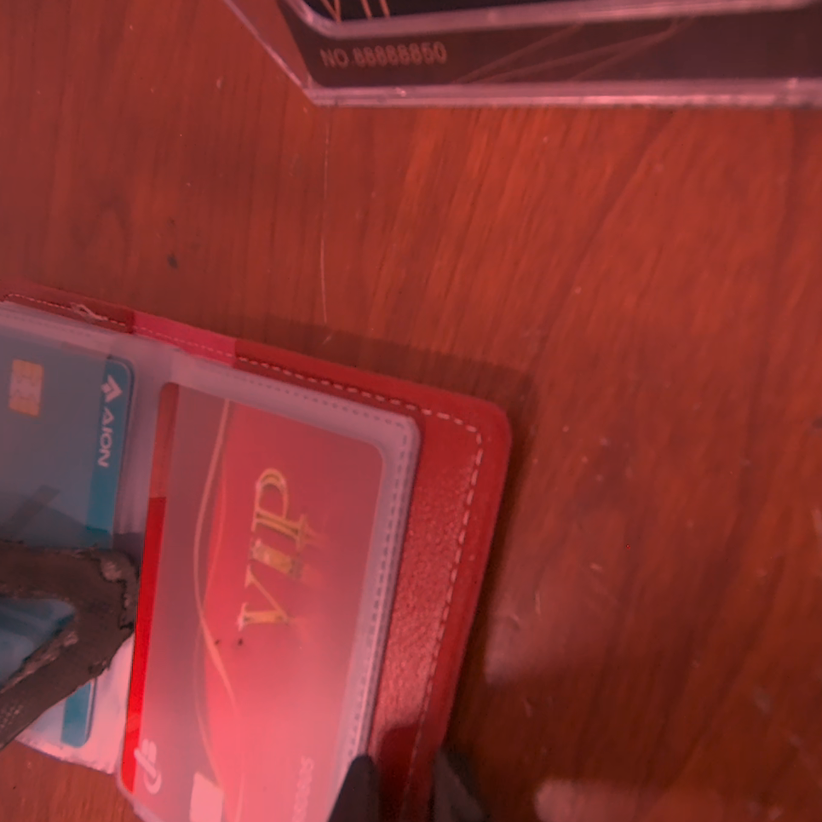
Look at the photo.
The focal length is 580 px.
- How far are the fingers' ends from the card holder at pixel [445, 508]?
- ~4.4 cm
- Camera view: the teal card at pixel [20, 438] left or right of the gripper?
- Left
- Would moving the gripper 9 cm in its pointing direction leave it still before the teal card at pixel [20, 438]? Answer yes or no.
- No
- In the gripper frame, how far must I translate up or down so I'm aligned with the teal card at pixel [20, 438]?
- Up 3.3 cm
